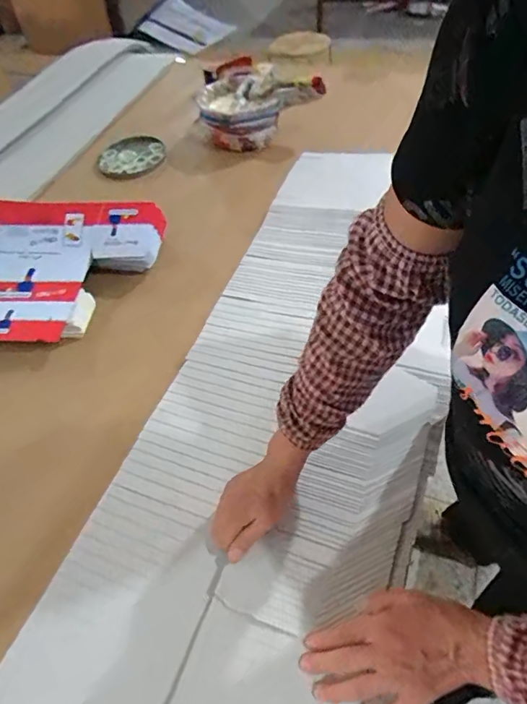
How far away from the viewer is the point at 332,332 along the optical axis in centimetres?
45.1

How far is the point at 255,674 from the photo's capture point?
1.447ft

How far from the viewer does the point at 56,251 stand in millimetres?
873

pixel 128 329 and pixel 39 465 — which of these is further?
pixel 128 329

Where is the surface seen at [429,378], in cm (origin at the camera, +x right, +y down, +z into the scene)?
(23.1, 3.7, 64.6)

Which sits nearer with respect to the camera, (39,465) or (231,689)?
(231,689)

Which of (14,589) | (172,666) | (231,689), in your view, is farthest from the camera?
(14,589)

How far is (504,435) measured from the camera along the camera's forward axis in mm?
266

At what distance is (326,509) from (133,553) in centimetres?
23.7

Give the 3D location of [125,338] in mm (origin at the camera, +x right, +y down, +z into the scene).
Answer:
(-248, -24, 830)

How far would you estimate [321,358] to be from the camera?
46.0 cm

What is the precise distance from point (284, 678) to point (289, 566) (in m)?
0.100

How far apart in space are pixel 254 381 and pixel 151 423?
6.38 inches

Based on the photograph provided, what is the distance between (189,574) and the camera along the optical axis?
0.544 metres

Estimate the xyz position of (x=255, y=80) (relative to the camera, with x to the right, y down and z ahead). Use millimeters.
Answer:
(-20, -648, 1107)

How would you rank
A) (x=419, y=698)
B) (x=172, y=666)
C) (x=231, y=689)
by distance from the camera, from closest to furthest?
(x=419, y=698) < (x=231, y=689) < (x=172, y=666)

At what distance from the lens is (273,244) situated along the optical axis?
0.877 metres

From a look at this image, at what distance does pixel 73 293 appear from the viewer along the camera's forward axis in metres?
0.833

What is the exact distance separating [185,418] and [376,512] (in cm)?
28.9

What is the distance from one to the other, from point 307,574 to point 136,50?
1.732 metres

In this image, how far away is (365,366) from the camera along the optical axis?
0.456 meters

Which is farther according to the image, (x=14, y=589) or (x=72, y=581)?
(x=14, y=589)

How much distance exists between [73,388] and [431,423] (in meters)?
0.567
